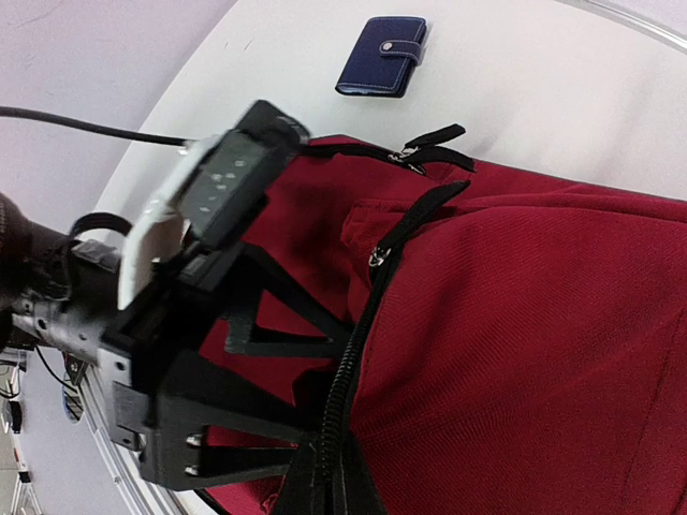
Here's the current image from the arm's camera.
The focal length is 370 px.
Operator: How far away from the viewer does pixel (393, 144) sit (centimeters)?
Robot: Close to 33.0 centimeters.
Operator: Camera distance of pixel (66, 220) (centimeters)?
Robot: Around 58.6 centimeters.
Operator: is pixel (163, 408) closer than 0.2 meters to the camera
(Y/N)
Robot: Y
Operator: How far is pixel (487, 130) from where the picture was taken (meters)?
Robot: 0.290 meters.
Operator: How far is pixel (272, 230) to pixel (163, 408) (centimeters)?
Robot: About 17.2 centimeters, straight-line.
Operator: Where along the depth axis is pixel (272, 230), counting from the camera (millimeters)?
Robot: Roughly 262 millimeters.
